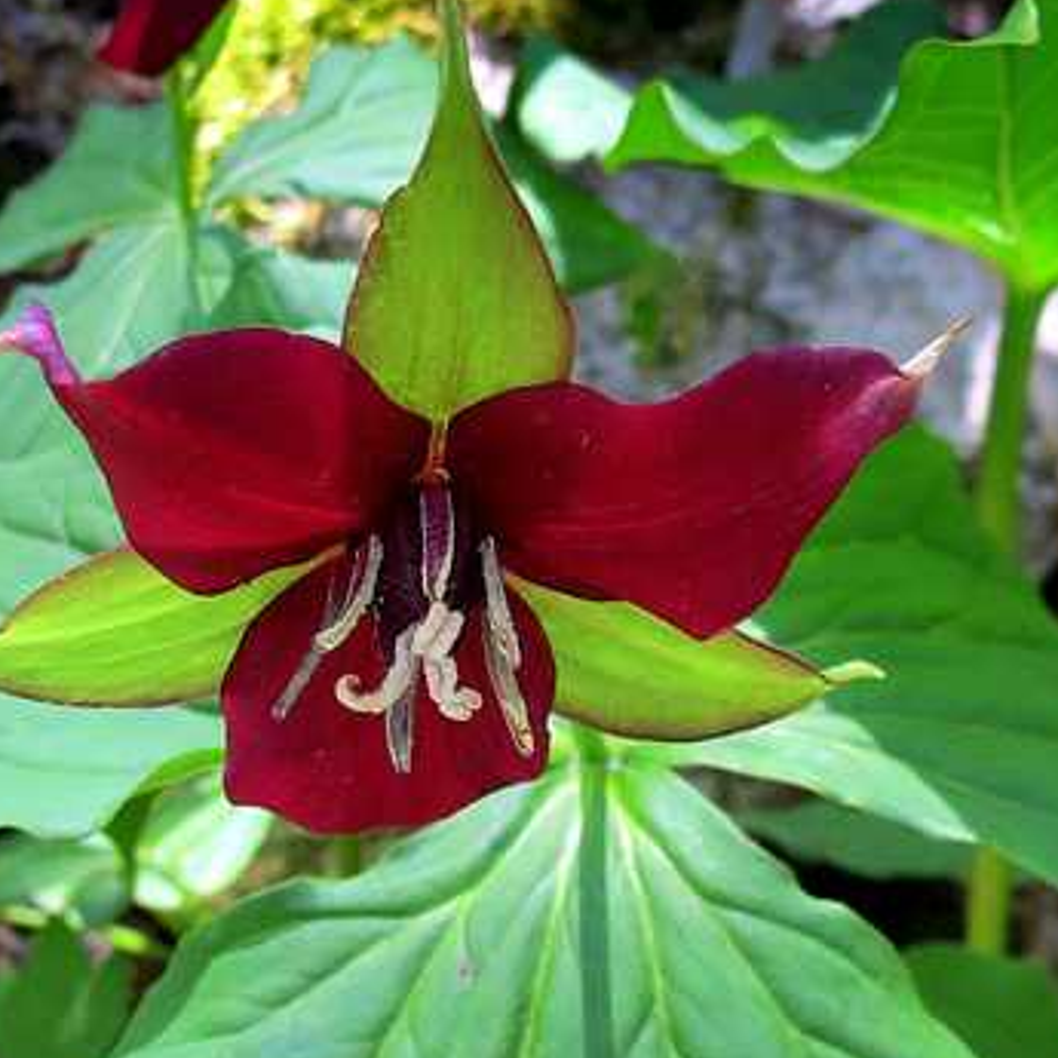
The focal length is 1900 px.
Question: Give the 3D distance separating the dark red petal at (679, 476) and the large green leaf at (1056, 749).
Answer: Around 6.4 centimeters.

Question: How much distance separates the camera from the surface at (424, 1047)?
Answer: 14.8 centimeters, roughly.

Question: Determine whether the red trillium flower at (430, 522) is located at a distance greater than 5 centimeters from the camera.
Answer: yes

Question: Verify: the large green leaf at (1056, 749) has smaller depth from the camera than the green stem at (1007, 538).
Answer: yes

